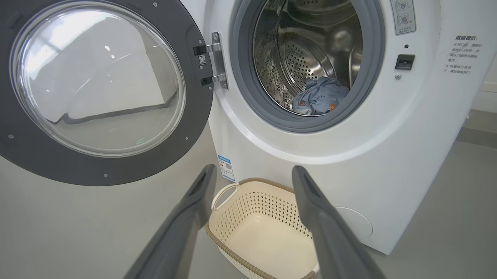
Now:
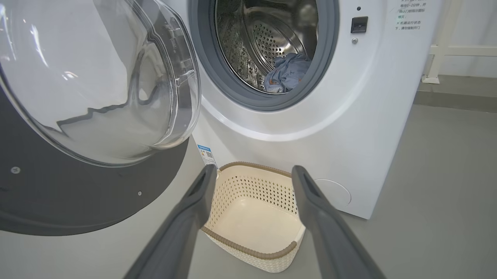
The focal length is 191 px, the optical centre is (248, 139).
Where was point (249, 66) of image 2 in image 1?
[277, 83]
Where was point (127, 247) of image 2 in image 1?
[138, 250]
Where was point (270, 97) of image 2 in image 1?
[298, 118]
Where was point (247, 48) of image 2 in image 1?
[276, 66]
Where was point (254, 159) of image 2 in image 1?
[274, 177]
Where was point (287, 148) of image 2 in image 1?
[311, 171]
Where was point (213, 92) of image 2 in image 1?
[242, 106]
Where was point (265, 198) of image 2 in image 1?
[281, 218]
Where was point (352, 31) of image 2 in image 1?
[397, 67]
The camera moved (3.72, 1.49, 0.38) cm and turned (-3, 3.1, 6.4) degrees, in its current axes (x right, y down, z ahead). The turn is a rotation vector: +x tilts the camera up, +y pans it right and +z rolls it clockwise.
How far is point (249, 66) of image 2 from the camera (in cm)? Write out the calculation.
Same point in image 1: (277, 83)
Lens distortion: small
With the camera's turn undone = (277, 83) rotated by (3, -3.1, -6.4) degrees = (260, 70)
Shift in x = 260 - 249 = 11 px
Pixels from centre = 260 - 248 = 12 px
Depth = (focal length * move right - pixels from centre * move ahead) / shift = (191 * 3.72 - 12 * 0.38) / 11 = (710.52 - 4.56) / 11 = 705.96 / 11 = 64.2 cm
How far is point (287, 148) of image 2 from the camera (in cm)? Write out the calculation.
Same point in image 1: (311, 171)
Lens distortion: small
With the camera's turn undone = (311, 171) rotated by (3, -3.1, -6.4) degrees = (302, 154)
Shift in x = 302 - 287 = 15 px
Pixels from centre = 302 - 248 = 54 px
Depth = (focal length * move right - pixels from centre * move ahead) / shift = (191 * 3.72 - 54 * 0.38) / 15 = (710.52 - 20.52) / 15 = 690 / 15 = 46.0 cm
